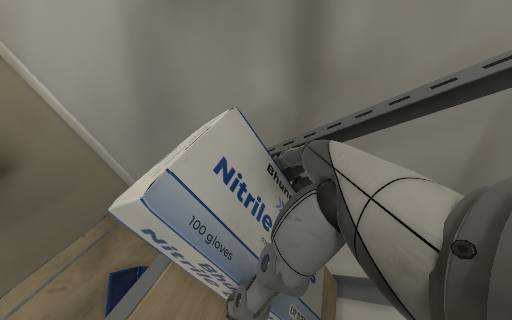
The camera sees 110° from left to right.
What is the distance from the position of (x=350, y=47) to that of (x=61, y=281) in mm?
862

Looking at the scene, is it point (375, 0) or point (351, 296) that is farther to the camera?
point (351, 296)

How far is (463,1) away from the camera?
0.901 feet

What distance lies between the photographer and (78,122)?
0.958 meters

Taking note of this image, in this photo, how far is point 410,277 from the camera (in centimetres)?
4.6

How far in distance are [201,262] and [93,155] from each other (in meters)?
1.297

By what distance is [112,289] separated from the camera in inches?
20.11

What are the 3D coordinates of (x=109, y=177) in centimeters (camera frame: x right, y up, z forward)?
(-86.8, -10.4, 107.3)

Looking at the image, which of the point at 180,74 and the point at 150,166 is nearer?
the point at 180,74

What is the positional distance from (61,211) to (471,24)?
1.504 meters

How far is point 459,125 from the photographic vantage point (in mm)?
356

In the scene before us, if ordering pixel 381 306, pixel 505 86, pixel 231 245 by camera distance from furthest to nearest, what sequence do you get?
pixel 381 306
pixel 505 86
pixel 231 245

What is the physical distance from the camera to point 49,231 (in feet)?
2.776

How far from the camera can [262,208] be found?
0.160m

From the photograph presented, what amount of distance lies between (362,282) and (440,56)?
20.33 inches

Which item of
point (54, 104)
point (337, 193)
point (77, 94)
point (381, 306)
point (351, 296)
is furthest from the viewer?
point (54, 104)

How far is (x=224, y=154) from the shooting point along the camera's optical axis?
14.3 cm

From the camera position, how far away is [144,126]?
76.1 centimetres

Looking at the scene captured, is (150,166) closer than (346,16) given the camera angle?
No

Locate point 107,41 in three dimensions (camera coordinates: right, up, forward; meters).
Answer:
(-0.484, 0.386, 0.590)

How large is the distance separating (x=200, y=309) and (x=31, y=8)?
1.112 meters

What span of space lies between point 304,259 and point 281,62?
43.5cm

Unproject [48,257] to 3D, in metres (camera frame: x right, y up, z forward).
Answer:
(-0.942, -0.443, 0.823)
